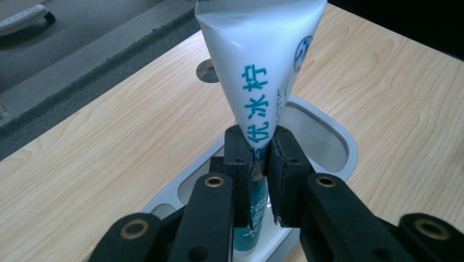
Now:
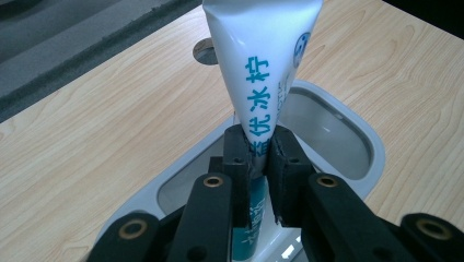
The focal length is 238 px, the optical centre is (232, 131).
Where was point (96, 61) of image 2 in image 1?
[101, 82]
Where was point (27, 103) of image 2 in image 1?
[36, 124]
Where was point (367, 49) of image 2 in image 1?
[351, 62]
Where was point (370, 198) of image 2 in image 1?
[360, 195]
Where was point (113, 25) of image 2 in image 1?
[116, 47]
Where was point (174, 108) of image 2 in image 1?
[182, 123]
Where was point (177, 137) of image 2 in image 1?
[186, 148]
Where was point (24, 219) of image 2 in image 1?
[54, 226]
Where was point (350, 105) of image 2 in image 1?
[338, 113]
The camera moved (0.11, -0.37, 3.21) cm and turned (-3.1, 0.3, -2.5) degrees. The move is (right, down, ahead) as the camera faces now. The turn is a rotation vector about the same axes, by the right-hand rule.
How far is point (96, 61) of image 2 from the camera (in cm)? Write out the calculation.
In image 1: (101, 82)
Lens distortion: small
With the camera's turn undone = (101, 82) rotated by (3.1, -0.3, 2.5) degrees = (100, 62)
Disparity in x = 100 − 96 = 4 px, too small to triangulate
Depth ≈ 111.1 cm
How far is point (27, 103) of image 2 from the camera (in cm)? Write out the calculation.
In image 1: (36, 124)
Lens distortion: small
With the camera's turn undone = (36, 124) rotated by (3.1, -0.3, 2.5) degrees = (34, 102)
Disparity in x = 34 − 27 = 7 px, too small to triangulate
Depth ≈ 101.5 cm
